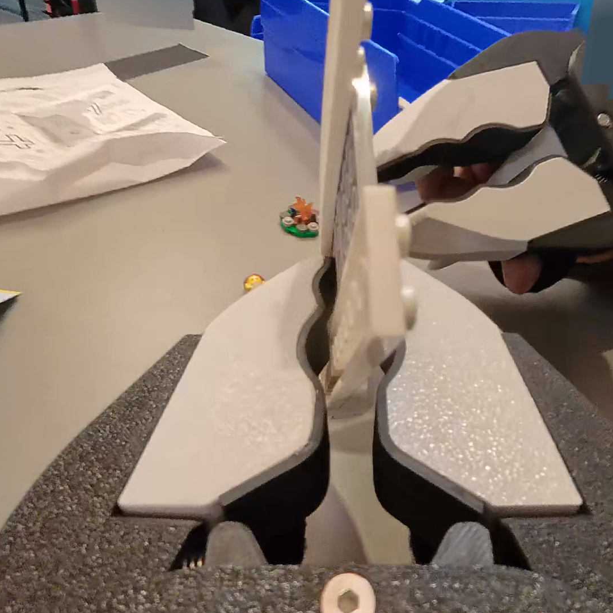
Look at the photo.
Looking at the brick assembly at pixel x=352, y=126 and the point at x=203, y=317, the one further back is the point at x=203, y=317.
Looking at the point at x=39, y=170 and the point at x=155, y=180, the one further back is the point at x=155, y=180.
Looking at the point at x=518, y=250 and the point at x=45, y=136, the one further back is the point at x=45, y=136.
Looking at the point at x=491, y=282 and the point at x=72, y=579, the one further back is the point at x=491, y=282.
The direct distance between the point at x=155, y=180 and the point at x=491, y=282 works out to 25.5 cm.
